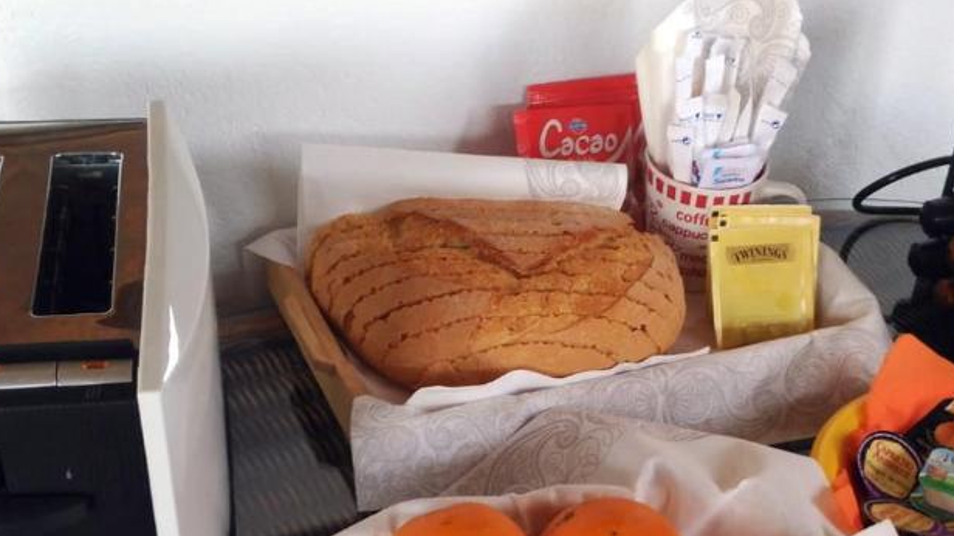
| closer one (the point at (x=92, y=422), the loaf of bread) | the point at (x=92, y=422) |
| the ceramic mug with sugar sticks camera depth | 45.1 in |
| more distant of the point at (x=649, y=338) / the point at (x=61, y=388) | the point at (x=649, y=338) |
